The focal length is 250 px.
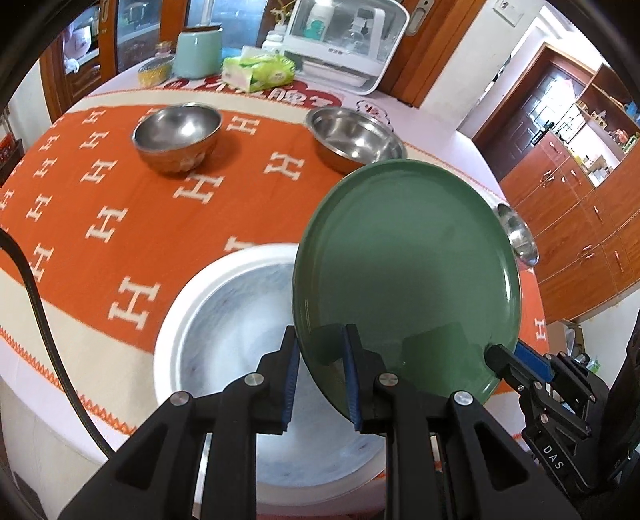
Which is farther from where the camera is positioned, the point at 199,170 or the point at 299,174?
the point at 299,174

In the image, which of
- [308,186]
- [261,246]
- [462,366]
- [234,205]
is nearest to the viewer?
[462,366]

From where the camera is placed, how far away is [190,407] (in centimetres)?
6.2

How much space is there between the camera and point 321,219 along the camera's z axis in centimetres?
13.3

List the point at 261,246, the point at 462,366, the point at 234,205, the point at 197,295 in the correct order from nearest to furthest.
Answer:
the point at 462,366
the point at 197,295
the point at 261,246
the point at 234,205

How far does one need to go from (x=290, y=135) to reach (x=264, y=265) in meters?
0.247

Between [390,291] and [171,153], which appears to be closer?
[390,291]

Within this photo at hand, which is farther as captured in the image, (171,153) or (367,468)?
(171,153)

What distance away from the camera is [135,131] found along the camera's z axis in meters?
0.197

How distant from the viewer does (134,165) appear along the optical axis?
243 mm

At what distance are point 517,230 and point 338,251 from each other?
41.0 centimetres

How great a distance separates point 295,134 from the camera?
0.350m

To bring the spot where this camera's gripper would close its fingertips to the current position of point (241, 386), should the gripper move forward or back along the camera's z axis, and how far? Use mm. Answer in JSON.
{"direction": "back", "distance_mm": 56}

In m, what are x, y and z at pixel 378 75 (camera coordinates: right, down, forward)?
(0.148, -0.481, 0.448)

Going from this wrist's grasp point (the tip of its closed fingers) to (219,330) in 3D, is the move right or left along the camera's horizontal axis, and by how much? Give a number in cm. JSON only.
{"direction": "left", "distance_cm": 7.9}

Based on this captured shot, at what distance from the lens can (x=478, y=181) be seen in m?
0.488

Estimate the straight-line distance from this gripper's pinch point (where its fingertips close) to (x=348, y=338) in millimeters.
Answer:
27

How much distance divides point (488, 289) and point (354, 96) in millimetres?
577

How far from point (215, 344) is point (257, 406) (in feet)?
0.415

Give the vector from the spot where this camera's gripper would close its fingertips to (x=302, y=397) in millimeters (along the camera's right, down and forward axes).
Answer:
(-12, 67, 52)

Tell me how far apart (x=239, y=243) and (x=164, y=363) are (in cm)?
13.6

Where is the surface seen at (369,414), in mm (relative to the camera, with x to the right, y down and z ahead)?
(16, 45, 67)

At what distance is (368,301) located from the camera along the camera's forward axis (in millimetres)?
139

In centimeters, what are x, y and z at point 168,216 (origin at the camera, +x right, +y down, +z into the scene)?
(-16.3, -6.1, 22.8)

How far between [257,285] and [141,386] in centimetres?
14.2

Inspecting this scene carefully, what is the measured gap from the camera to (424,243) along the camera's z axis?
0.155m

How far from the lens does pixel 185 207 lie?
0.239m
